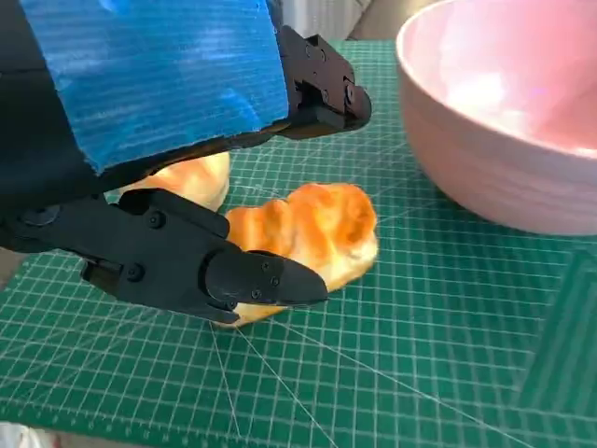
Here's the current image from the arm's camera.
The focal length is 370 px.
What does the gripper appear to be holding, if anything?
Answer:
It doesn't appear to be holding anything, as its fingers are apart.
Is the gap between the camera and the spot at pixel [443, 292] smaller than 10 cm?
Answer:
No.
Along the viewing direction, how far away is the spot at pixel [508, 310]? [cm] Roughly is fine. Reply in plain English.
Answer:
It's about 21 cm away.
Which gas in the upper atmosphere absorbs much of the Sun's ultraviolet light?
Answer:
Ozone absorbs much of the Sun's ultraviolet light.
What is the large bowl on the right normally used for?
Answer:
It is normally used for holding or mixing food.
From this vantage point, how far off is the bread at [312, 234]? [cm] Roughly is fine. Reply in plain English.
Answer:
20 cm.
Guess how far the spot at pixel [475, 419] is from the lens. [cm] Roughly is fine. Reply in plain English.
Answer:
Estimated at 17 cm.
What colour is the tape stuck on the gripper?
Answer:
The tape is blue.
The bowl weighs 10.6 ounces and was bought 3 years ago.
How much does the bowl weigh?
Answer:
10.6 ounces
